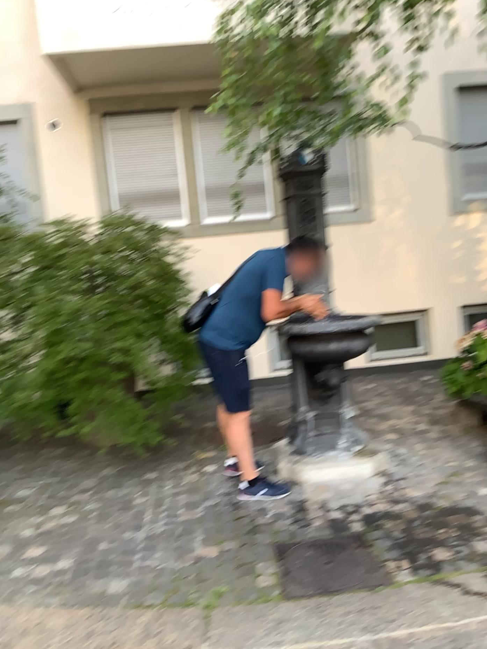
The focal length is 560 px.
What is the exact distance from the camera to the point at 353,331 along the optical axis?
10.5ft

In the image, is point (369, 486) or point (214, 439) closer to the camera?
point (369, 486)

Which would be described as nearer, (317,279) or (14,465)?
(317,279)

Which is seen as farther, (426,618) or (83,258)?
(83,258)

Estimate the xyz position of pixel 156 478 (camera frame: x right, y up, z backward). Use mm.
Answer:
(-591, -1051, -3830)

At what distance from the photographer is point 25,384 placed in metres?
4.01

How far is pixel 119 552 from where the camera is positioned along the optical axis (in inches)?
114

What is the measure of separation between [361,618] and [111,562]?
125cm

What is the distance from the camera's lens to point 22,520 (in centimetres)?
338

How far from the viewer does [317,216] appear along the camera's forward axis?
11.9 feet

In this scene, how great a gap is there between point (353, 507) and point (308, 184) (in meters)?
1.99

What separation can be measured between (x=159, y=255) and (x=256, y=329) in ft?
4.63

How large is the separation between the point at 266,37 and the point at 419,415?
9.99 ft

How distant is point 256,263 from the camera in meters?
3.15

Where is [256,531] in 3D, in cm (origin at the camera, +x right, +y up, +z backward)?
(7, -110, -300)

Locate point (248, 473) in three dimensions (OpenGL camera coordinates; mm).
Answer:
(31, -902, -3404)

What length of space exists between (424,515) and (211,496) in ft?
4.08

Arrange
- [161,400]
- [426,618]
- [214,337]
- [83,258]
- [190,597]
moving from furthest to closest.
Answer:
[161,400] → [83,258] → [214,337] → [190,597] → [426,618]

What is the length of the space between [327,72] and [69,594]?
2861 millimetres

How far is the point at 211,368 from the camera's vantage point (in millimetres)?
3328

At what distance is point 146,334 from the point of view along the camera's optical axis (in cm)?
416

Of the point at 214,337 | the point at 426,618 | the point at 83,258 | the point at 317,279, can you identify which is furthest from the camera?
the point at 83,258

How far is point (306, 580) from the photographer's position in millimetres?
2510
